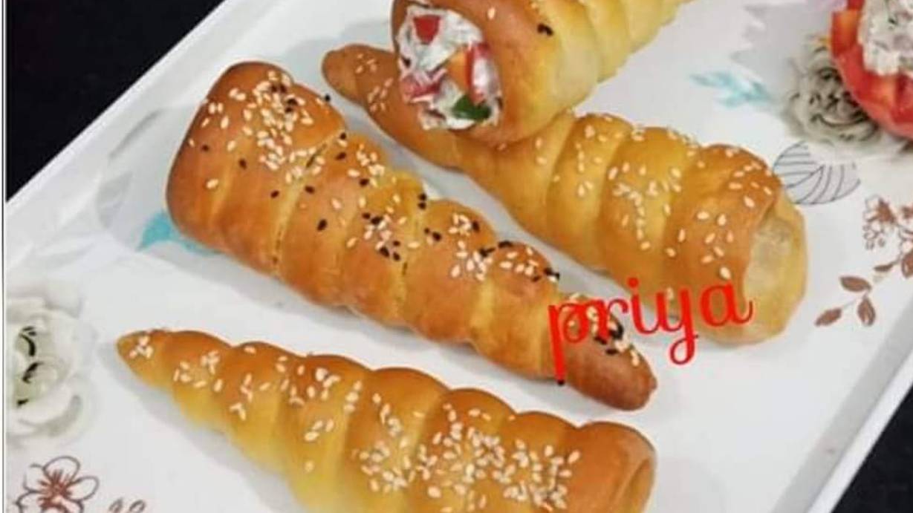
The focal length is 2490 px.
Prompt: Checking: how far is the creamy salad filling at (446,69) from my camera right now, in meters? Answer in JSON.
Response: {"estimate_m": 0.595}

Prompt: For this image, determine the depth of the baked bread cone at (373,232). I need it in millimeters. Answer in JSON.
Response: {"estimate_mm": 588}

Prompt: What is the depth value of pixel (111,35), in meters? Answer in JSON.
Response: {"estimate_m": 0.687}

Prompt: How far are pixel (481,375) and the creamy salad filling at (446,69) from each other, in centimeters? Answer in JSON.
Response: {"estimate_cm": 7.4}

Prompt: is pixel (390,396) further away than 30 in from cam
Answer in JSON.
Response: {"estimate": false}

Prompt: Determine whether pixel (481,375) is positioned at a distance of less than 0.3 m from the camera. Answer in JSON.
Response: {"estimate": false}

